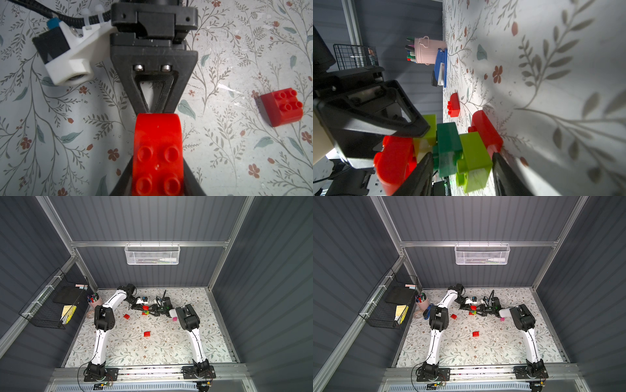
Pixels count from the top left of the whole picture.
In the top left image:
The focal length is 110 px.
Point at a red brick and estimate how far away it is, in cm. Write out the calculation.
Location: (157, 135)
Edges: (133, 154), (183, 154)
Apparent size = 183 - 133 = 50 px
Real size ≈ 3.2 cm
Depth = focal length · real size / apparent size = 110 · 3.2 / 50 = 7.0 cm
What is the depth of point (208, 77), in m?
0.185
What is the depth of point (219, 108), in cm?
17.3
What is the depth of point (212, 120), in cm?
17.0
